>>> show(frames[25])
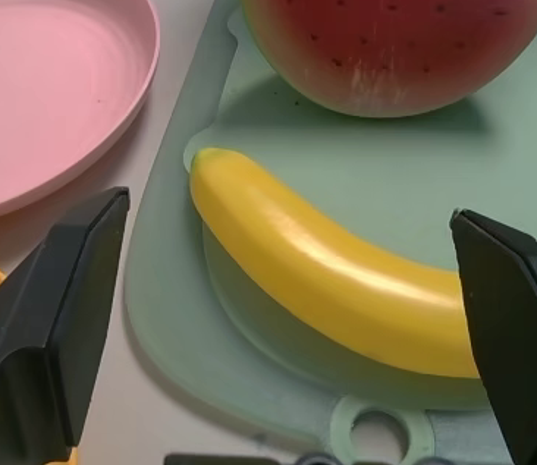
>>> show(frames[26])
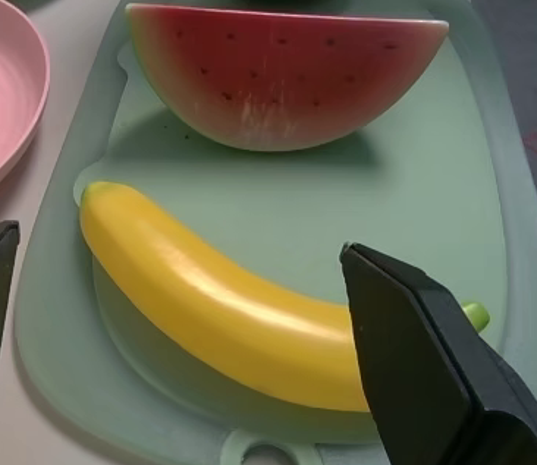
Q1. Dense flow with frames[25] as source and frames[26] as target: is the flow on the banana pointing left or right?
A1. left

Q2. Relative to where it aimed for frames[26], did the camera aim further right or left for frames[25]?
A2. left

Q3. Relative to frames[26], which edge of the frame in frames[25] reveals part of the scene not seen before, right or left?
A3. left

